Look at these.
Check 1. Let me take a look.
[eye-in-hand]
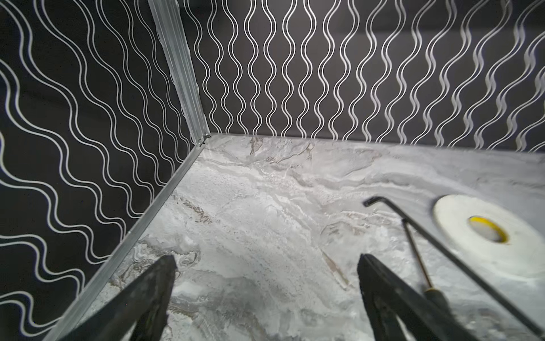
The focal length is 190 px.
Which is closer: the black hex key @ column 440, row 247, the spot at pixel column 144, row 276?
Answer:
spot at pixel column 144, row 276
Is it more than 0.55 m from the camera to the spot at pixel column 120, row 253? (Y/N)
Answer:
N
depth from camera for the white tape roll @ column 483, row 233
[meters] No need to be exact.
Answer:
0.27
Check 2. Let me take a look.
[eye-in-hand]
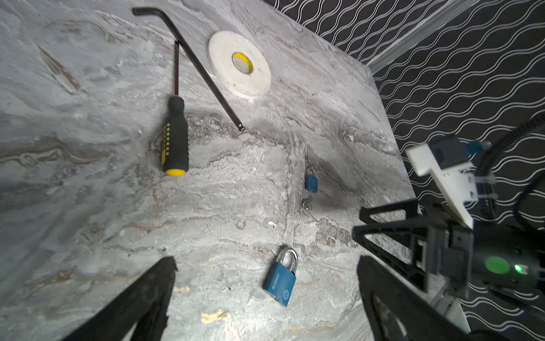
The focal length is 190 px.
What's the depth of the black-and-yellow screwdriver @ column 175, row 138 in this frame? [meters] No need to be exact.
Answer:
0.21
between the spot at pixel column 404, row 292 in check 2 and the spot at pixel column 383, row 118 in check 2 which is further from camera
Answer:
spot at pixel column 383, row 118 in check 2
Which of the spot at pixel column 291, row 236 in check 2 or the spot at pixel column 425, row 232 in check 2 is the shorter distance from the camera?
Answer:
spot at pixel column 425, row 232 in check 2
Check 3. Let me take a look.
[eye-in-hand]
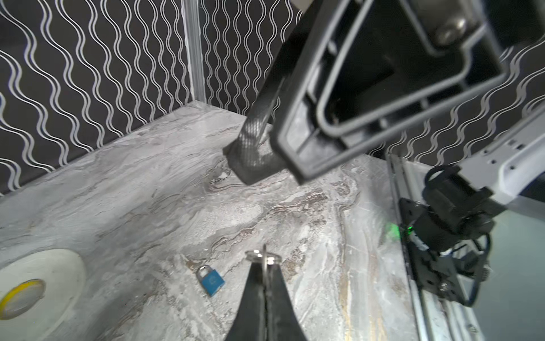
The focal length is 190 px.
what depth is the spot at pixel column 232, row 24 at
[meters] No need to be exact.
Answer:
0.60
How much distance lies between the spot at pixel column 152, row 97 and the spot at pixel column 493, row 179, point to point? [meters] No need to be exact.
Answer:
0.80
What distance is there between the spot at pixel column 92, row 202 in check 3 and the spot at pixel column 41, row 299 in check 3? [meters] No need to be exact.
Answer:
0.16
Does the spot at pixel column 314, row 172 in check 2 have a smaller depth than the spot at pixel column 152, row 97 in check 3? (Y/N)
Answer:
Y
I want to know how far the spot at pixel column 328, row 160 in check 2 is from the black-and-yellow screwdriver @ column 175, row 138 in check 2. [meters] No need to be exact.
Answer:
0.30
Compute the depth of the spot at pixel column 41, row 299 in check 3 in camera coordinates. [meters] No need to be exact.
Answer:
0.24
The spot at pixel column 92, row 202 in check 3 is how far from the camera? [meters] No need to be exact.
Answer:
0.36
